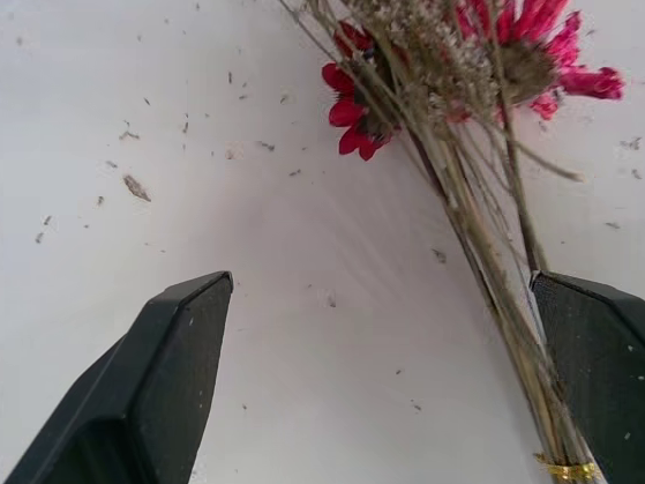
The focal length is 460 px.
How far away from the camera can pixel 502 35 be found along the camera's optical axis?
0.425ft

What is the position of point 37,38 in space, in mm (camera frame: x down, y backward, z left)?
(-85, -193, 119)

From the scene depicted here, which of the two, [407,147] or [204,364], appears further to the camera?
[407,147]

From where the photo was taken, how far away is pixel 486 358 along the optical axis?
0.530ft

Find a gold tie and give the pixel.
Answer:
(565,470)

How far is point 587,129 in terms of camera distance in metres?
0.15

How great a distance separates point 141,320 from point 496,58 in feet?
0.39

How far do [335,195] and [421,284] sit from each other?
46 mm

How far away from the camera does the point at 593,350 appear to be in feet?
0.26

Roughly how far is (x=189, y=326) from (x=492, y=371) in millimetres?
122

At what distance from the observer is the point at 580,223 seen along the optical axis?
0.15 m

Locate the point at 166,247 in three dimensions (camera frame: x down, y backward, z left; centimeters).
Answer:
(0.2, -17.7, 6.0)

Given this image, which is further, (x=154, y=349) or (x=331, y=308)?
(x=331, y=308)

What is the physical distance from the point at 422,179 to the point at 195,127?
3.56 inches

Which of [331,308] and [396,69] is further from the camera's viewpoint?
[331,308]

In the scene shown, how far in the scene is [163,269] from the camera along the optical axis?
17.6cm

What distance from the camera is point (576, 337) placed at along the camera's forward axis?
85 millimetres

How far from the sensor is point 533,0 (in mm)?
124
